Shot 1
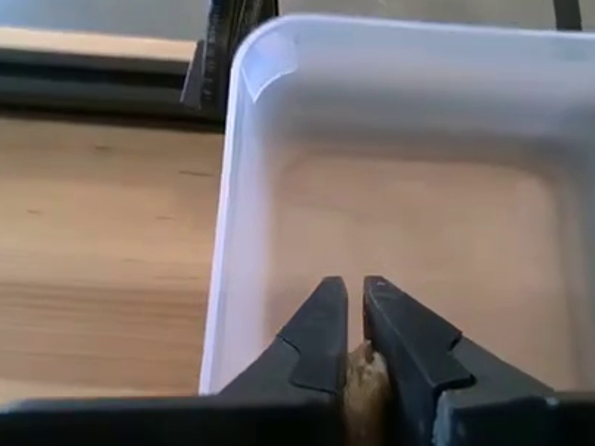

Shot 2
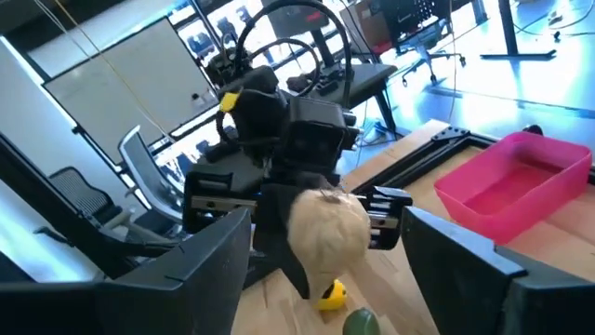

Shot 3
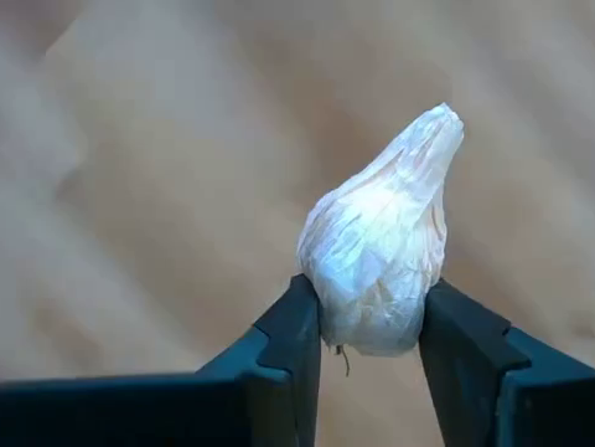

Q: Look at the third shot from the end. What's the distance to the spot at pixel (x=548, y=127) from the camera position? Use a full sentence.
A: Relative to the camera, the spot at pixel (x=548, y=127) sits at a depth of 15.5 cm.
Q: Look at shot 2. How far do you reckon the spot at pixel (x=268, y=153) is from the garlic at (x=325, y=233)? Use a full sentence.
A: Between the spot at pixel (x=268, y=153) and the garlic at (x=325, y=233), the distance is 14.8 cm.
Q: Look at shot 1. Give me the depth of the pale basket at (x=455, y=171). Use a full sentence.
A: Along the camera's viewing axis, the pale basket at (x=455, y=171) is 18.1 cm out.
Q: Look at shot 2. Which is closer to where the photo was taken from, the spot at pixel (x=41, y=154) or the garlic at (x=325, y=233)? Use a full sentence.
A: For the spot at pixel (x=41, y=154) versus the garlic at (x=325, y=233), closer to the camera is the garlic at (x=325, y=233).
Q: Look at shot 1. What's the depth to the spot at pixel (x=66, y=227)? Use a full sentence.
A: The range from the camera to the spot at pixel (x=66, y=227) is 17.7 cm.
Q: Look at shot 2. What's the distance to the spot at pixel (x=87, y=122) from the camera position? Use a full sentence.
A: The camera sees the spot at pixel (x=87, y=122) at a depth of 283.2 cm.
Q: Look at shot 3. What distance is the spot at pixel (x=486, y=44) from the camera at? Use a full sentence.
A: The camera sees the spot at pixel (x=486, y=44) at a depth of 18.9 cm.
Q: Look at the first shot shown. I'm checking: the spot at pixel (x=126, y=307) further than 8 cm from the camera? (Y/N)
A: Y
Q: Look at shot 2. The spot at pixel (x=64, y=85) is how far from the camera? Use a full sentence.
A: The camera is separated from the spot at pixel (x=64, y=85) by 273.7 cm.
